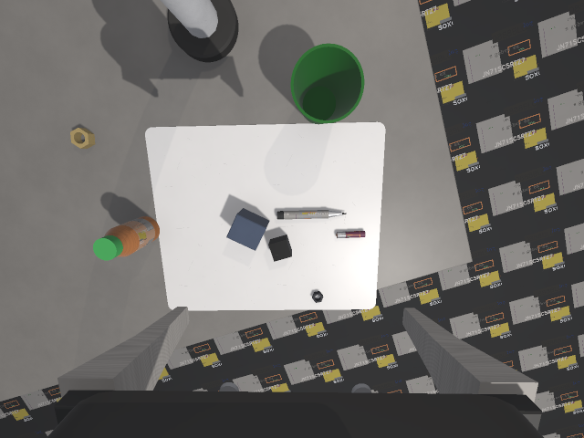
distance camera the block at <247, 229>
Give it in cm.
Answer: 38.4 centimeters
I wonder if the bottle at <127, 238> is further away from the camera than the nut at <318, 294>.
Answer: Nope
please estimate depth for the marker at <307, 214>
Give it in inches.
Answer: 16.3 inches
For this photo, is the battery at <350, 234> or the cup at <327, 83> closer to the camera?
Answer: The cup
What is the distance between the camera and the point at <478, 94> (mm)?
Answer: 1050 millimeters
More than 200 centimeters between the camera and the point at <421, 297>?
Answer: Nope
